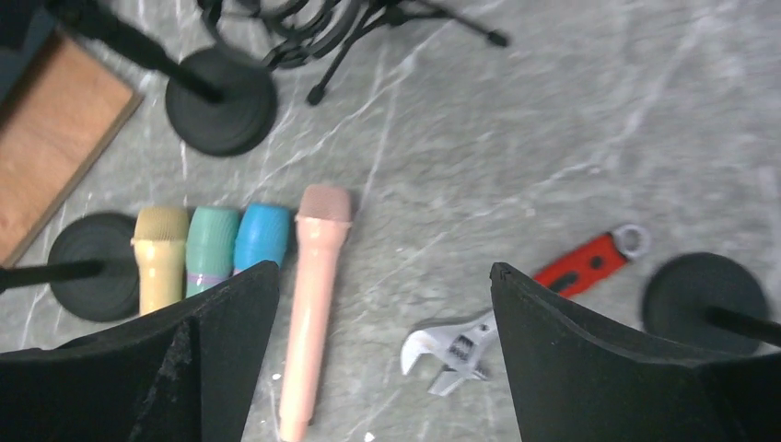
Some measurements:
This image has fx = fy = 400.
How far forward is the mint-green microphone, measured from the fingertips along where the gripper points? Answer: 146 mm
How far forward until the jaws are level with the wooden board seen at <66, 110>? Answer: 252 mm
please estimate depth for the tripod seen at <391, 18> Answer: 370 mm
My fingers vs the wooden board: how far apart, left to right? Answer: 324 mm left
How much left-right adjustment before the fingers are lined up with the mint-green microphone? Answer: 157 mm left
